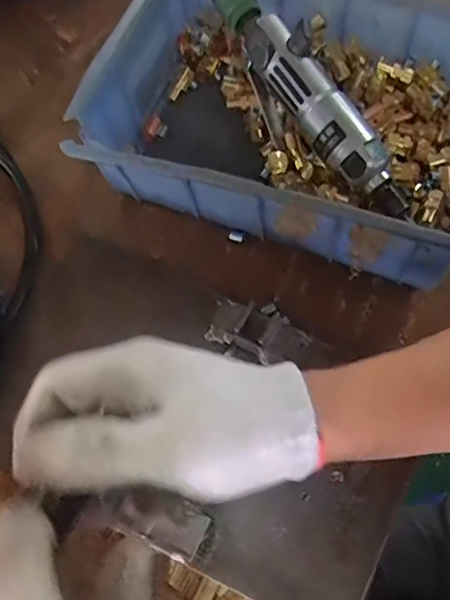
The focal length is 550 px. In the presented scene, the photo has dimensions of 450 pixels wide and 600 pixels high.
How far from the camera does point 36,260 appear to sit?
44.4 centimetres

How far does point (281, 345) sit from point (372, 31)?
268 millimetres

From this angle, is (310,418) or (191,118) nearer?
(310,418)

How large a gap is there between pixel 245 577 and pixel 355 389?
143 millimetres

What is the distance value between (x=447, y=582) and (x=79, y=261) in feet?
1.36

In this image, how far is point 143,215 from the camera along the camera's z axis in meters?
0.46

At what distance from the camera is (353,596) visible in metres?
0.32

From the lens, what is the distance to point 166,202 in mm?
450

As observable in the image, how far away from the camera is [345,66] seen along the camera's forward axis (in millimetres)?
459

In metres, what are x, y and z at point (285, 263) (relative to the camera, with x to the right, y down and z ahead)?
(0.048, -0.029, 0.436)

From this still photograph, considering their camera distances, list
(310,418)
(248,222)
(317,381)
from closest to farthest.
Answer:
1. (310,418)
2. (317,381)
3. (248,222)

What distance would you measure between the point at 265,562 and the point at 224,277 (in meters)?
0.21

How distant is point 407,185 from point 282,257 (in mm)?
109

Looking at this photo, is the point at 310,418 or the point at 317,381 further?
the point at 317,381

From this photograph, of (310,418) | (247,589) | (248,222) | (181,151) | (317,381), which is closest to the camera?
(310,418)

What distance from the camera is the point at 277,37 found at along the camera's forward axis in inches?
16.54

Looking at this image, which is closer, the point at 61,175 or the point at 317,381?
the point at 317,381

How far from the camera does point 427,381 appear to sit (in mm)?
279

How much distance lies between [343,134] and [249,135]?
0.10 metres

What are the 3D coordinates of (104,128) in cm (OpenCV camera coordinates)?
(-8.8, -12.6, 42.4)

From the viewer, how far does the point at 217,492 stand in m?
0.24

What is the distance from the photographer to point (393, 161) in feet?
1.42

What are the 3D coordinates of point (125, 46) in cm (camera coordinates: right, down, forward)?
(-7.4, -18.9, 43.4)
